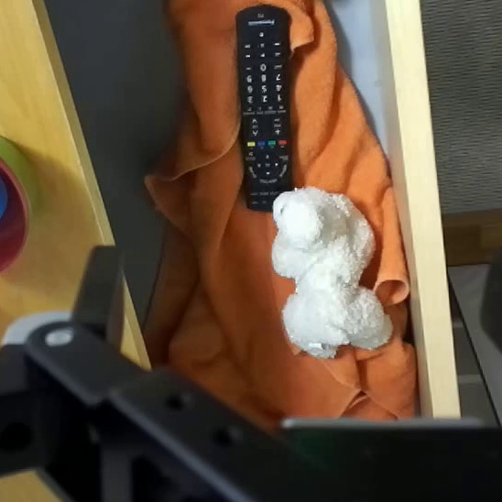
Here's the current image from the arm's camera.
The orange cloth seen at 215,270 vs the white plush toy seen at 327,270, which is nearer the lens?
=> the white plush toy
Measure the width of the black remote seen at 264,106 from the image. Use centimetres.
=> approximately 5 centimeters
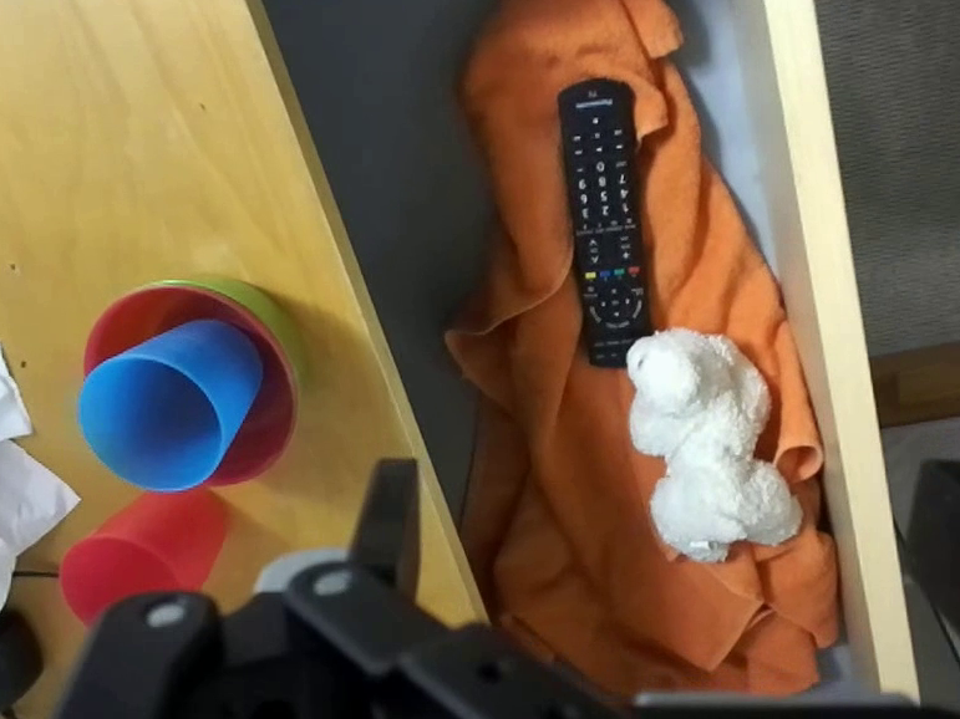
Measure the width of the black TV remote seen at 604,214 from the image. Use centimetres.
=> approximately 5 centimeters
